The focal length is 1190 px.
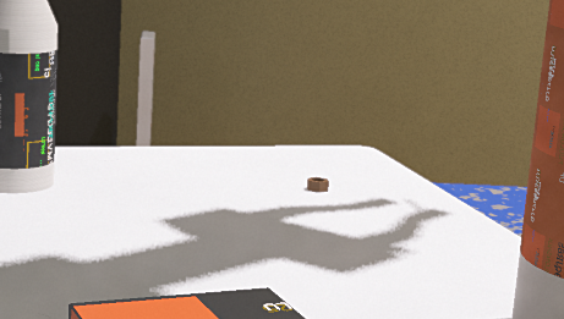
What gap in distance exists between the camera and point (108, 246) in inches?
24.24

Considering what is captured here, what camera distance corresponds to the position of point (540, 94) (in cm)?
50.0

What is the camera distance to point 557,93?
482 mm

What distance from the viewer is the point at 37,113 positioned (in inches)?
27.49

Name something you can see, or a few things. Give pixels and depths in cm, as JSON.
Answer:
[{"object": "bottle", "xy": [12, 78], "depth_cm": 68.6}]
